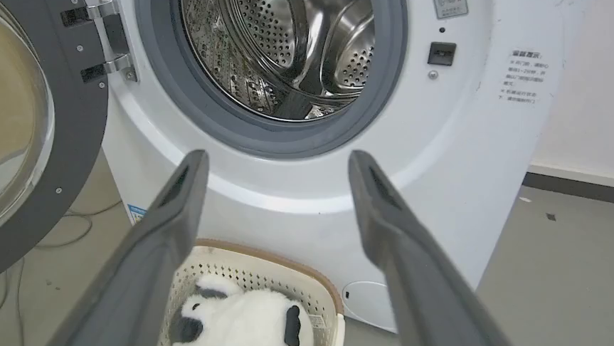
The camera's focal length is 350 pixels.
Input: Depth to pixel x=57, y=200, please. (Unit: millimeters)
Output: 436 millimeters
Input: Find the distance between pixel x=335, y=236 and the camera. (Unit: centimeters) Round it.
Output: 51 centimeters
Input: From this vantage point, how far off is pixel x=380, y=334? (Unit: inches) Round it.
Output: 25 inches
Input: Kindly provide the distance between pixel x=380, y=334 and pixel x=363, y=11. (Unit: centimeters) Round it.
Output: 59 centimeters
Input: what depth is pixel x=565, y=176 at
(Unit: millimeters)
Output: 863 millimeters
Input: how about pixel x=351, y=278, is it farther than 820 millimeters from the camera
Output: nope
